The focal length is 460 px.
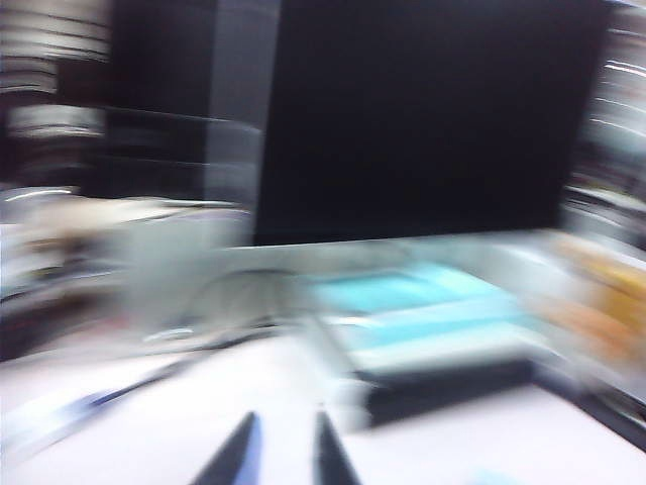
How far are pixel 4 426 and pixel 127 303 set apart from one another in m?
0.197

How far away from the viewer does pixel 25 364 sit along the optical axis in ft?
1.758

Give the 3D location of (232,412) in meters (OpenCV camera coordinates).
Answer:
(-0.105, 0.179, 0.488)

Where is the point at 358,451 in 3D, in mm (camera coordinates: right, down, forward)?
(26, 202, 447)

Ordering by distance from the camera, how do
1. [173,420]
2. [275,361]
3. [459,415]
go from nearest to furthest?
1. [173,420]
2. [459,415]
3. [275,361]

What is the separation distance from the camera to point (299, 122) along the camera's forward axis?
1.491 feet

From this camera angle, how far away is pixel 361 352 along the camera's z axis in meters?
0.496

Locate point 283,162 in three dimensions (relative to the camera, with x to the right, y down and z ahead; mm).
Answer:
(-49, -82, 459)

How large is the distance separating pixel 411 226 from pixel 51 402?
429 mm

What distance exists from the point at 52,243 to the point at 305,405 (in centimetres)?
39.8

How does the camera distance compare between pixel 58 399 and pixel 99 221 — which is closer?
pixel 58 399

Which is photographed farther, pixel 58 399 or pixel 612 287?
pixel 612 287

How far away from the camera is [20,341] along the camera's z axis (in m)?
0.531

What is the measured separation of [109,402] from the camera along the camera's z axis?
1.589ft

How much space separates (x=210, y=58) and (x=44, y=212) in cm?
35.2

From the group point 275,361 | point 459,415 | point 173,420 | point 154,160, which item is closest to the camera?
point 173,420

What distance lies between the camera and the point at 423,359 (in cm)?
52.7

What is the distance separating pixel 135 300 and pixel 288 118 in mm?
328

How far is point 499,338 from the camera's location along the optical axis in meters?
0.577

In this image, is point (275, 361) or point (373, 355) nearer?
point (373, 355)

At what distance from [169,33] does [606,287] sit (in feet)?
2.201

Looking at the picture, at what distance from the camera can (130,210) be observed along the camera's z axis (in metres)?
0.673

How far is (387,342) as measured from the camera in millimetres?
510
